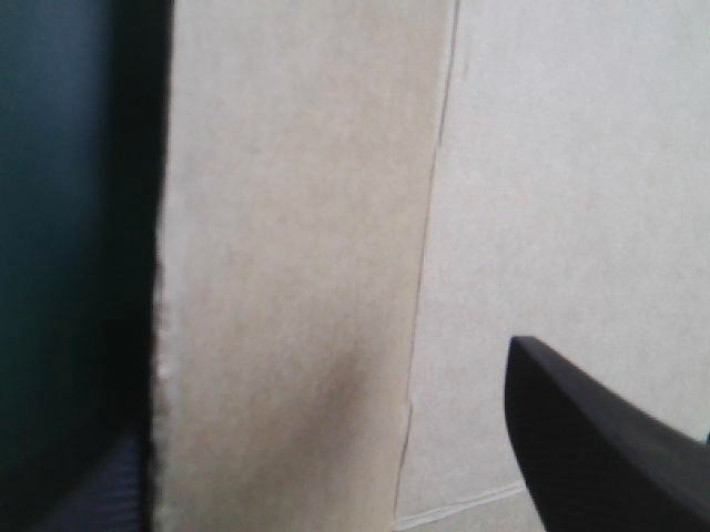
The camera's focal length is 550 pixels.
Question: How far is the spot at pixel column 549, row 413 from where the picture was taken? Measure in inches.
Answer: ~3.8 inches

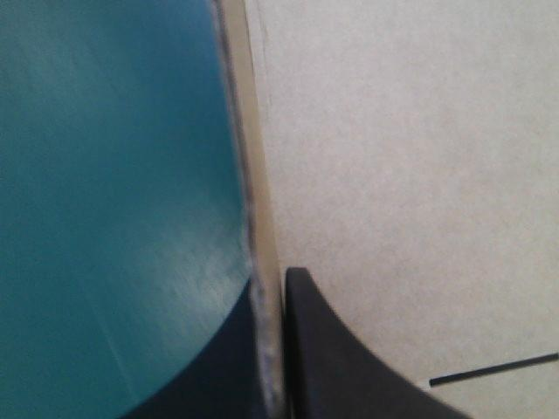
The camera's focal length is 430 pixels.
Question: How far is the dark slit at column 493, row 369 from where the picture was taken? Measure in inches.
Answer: ~8.7 inches

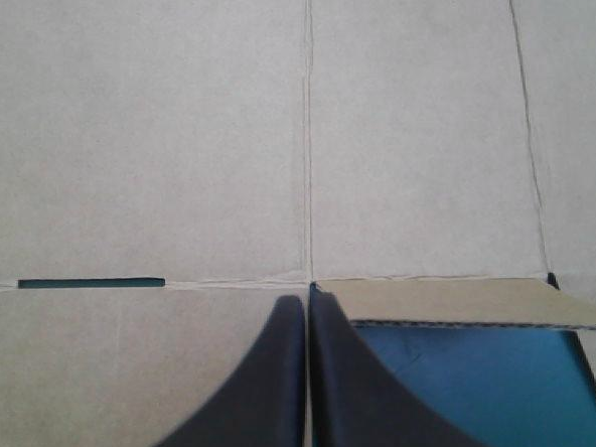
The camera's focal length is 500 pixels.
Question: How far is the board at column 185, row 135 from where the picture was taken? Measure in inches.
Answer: ~9.5 inches

